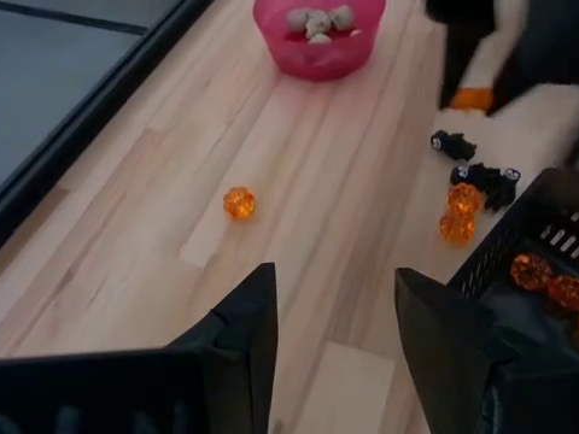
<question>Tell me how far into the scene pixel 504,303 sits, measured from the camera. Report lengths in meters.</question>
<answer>0.226 meters</answer>
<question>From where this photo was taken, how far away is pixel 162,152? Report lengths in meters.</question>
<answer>0.332 meters</answer>
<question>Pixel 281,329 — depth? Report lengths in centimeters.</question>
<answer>23.9 centimeters</answer>
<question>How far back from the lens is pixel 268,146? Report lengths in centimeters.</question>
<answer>32.1 centimeters</answer>
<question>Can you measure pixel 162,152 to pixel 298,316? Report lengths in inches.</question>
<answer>7.2 inches</answer>
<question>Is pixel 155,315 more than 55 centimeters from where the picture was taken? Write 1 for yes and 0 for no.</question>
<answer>0</answer>
